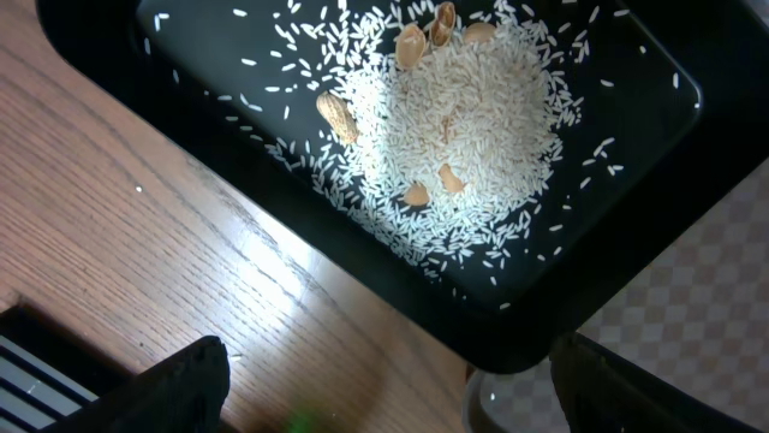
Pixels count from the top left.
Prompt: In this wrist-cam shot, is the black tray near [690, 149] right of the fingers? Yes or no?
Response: Yes

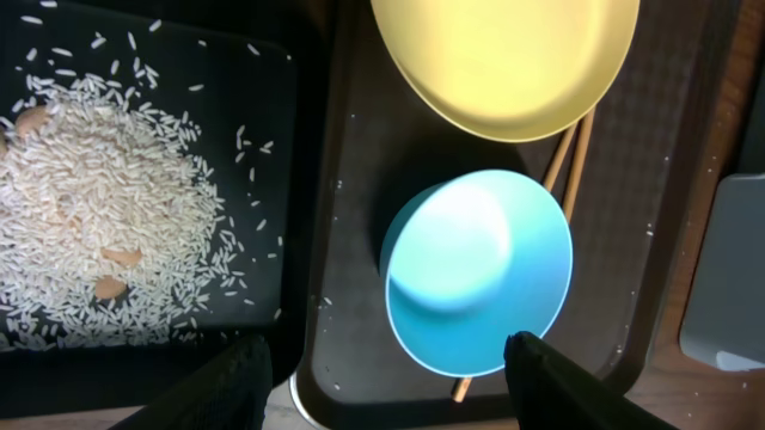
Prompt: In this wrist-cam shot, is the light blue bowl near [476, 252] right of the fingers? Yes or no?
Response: Yes

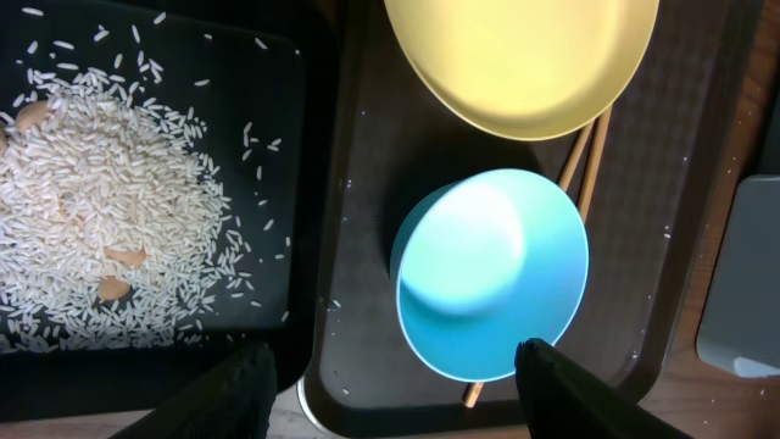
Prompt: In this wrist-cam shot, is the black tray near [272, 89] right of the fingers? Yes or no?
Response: No

